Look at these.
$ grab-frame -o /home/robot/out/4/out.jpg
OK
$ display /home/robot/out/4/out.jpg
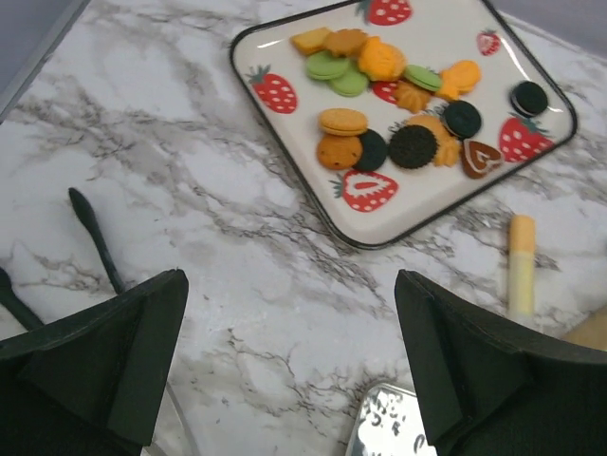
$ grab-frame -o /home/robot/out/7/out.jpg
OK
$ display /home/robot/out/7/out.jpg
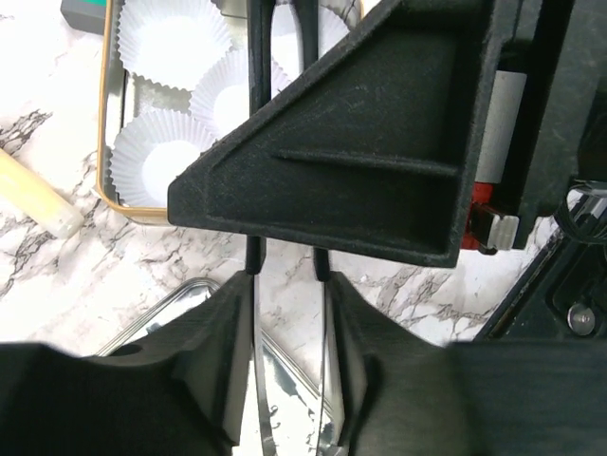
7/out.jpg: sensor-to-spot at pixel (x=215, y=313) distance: 98mm
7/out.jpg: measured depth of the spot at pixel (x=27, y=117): 277mm
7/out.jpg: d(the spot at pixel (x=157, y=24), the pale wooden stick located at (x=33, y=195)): 161mm
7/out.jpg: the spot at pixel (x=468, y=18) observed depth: 82mm
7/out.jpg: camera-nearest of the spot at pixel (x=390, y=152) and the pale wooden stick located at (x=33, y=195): The spot at pixel (x=390, y=152)
